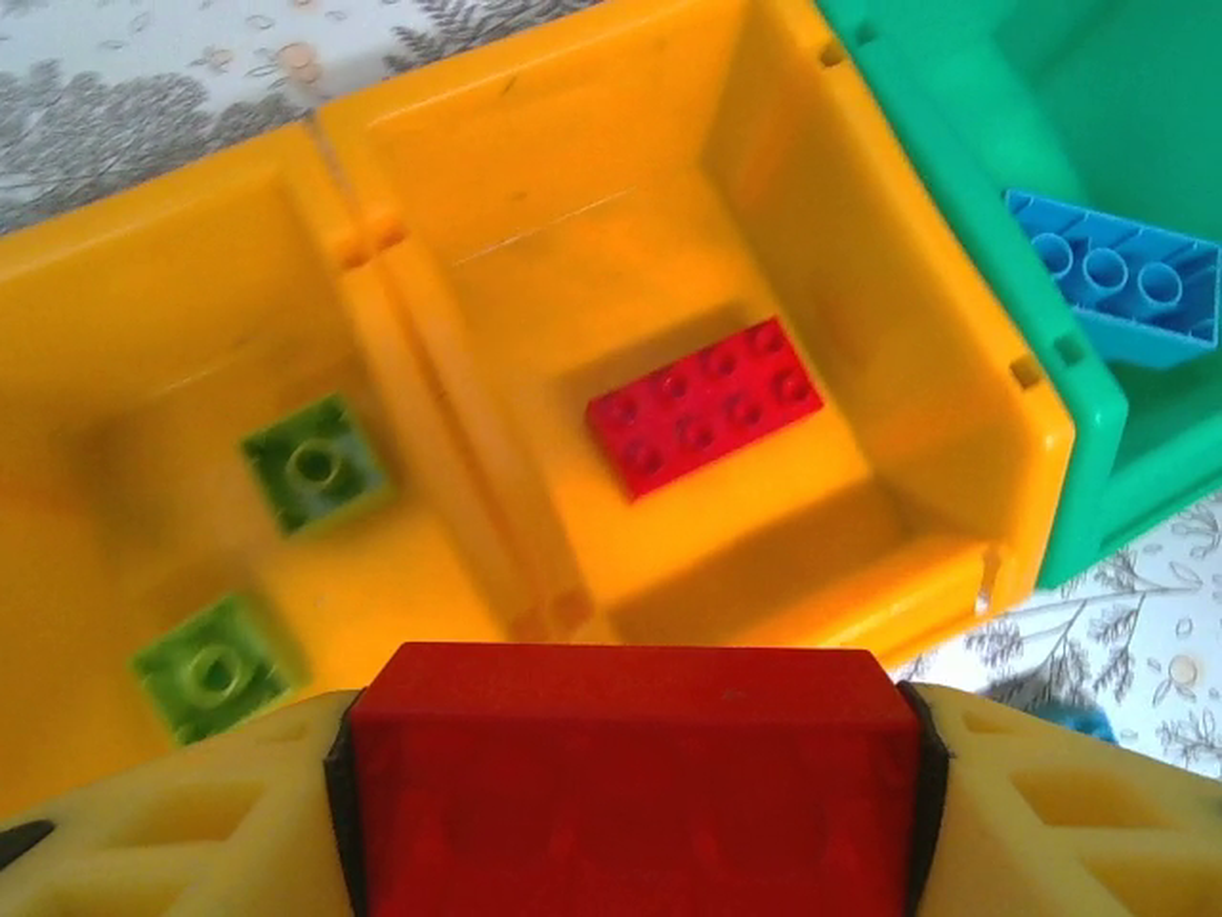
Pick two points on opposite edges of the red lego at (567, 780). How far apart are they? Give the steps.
Real size ~ 5.6 cm
Endpoints: (325, 780), (948, 780)
Apparent size = 948 - 325 = 623 px
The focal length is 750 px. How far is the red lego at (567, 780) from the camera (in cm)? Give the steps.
Depth = focal length * real size / apparent size = 750 * 5.6 / 623 = 6.7 cm
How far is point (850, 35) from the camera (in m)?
0.176
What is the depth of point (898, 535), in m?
0.232
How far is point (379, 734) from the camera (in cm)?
7.1
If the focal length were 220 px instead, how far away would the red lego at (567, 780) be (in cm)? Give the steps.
Depth = focal length * real size / apparent size = 220 * 5.6 / 623 = 2.0 cm
